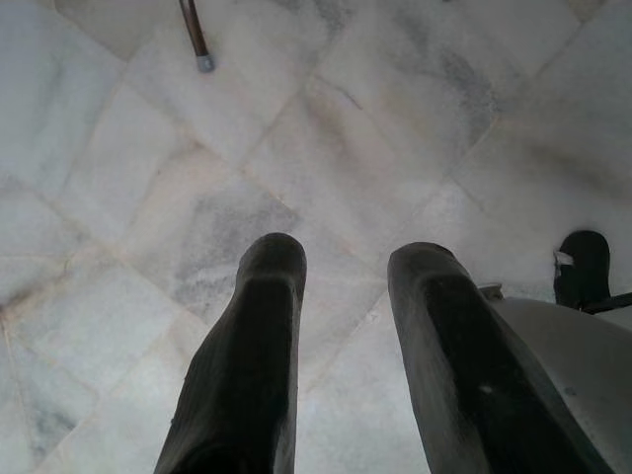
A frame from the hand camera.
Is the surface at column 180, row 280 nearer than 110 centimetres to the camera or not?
yes
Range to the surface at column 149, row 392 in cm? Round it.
68
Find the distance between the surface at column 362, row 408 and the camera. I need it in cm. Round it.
63
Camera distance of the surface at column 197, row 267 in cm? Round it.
66
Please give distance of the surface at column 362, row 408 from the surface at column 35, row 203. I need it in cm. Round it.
66
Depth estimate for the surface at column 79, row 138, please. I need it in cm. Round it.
68
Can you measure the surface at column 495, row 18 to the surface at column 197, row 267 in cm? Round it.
60
